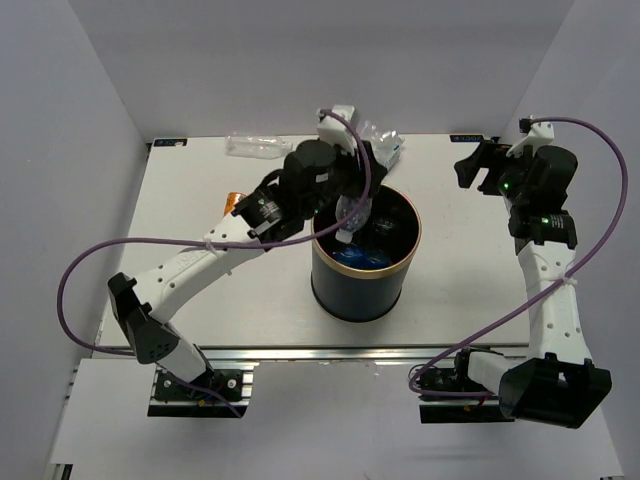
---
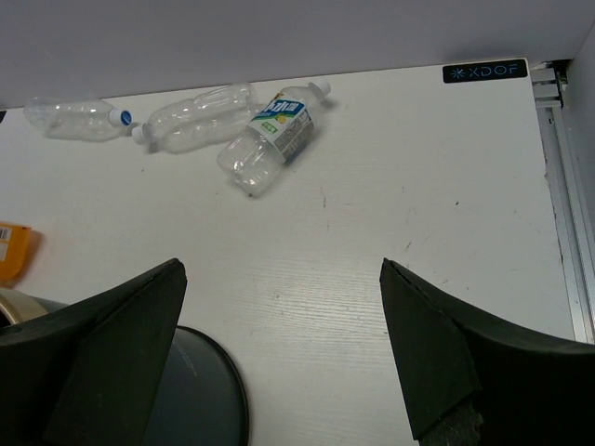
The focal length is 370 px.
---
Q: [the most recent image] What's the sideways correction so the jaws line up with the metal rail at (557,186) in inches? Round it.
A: right: 13
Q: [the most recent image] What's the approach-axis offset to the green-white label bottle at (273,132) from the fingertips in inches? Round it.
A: 13
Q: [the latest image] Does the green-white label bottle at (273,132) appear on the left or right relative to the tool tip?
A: left
